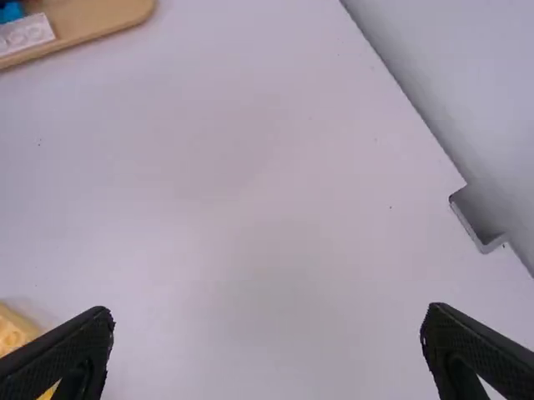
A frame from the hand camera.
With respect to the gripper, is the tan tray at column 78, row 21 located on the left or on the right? left
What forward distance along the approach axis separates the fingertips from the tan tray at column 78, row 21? roughly 30.1 cm
